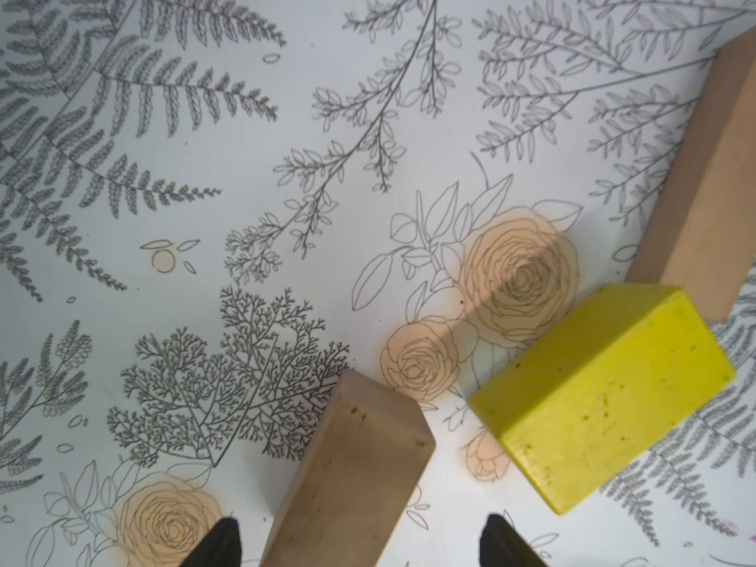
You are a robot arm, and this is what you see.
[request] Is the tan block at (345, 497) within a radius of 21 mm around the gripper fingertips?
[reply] Yes
